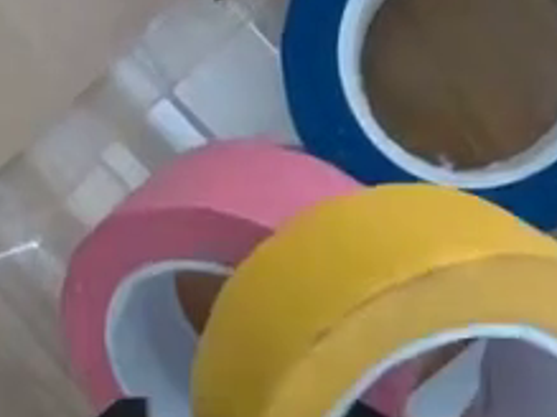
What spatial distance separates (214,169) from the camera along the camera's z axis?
0.412ft

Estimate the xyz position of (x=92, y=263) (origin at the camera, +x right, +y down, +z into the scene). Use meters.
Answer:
(-0.029, 0.009, 0.126)

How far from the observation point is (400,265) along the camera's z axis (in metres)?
0.09

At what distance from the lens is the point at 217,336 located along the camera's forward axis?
0.10 metres

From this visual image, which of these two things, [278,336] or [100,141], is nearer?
[278,336]

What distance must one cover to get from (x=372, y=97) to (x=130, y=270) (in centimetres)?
6.4

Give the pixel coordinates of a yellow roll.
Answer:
(433, 377)

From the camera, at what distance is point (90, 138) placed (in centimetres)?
17.3

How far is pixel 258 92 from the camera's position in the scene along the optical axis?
0.551 feet

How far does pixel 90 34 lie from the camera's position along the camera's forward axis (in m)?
0.17

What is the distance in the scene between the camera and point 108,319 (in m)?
0.13

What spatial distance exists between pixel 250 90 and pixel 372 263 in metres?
0.08

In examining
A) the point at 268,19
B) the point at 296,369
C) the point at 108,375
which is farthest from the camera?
the point at 268,19

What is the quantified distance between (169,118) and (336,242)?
8.3 centimetres

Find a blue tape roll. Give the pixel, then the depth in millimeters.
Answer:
(487, 49), 159 millimeters

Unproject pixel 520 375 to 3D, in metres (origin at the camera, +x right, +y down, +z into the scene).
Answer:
(0.031, 0.022, 0.111)

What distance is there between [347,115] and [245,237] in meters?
0.03

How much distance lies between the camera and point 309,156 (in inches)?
5.09
